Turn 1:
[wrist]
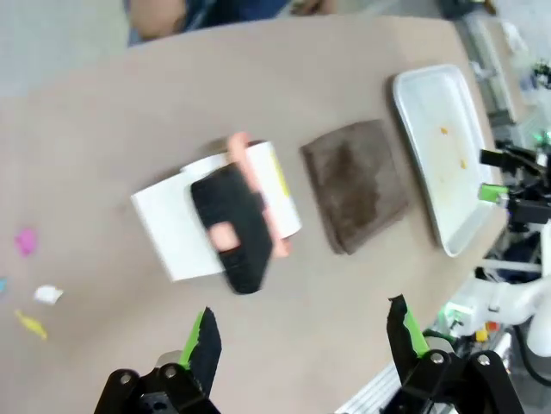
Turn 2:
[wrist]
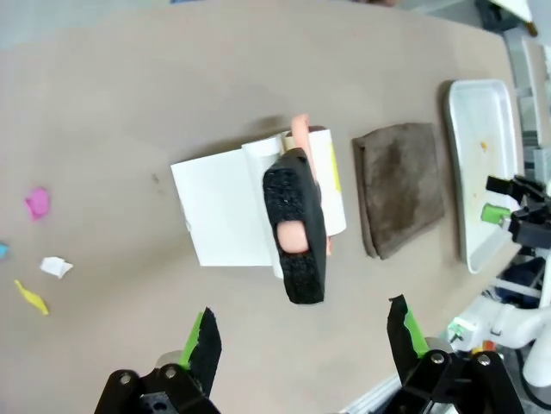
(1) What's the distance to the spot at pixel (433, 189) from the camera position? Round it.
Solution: Approximately 44 cm.
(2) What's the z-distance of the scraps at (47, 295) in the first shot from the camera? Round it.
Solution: Approximately 25 cm.
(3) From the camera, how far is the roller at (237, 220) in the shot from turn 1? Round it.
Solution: Its depth is about 20 cm.
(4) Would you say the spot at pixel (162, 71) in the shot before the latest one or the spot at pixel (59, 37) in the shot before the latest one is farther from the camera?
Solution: My answer is the spot at pixel (59, 37) in the shot before the latest one.
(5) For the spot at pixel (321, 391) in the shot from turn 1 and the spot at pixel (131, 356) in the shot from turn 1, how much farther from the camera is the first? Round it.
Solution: Looks like 14 cm.
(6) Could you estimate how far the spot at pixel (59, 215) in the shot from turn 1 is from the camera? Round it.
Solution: About 26 cm.
